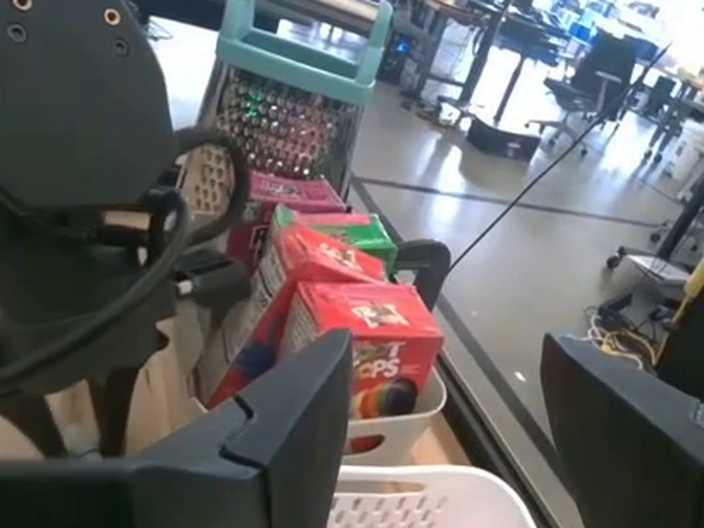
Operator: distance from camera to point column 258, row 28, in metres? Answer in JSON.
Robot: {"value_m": 0.416}
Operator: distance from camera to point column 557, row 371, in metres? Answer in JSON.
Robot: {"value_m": 0.093}
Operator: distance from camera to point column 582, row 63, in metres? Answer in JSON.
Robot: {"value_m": 4.262}
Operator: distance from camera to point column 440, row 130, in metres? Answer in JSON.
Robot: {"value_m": 4.340}
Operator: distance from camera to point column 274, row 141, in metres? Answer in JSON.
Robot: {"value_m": 0.416}
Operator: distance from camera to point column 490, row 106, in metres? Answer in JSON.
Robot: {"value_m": 4.324}
